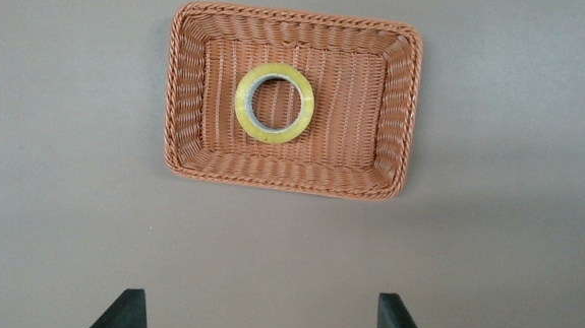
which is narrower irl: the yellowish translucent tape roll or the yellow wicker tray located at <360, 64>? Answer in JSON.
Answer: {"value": "yellowish translucent tape roll"}
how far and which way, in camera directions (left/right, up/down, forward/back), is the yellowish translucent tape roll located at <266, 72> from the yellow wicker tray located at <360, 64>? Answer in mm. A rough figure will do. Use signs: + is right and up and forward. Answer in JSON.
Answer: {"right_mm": -139, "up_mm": -22, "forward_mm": -41}
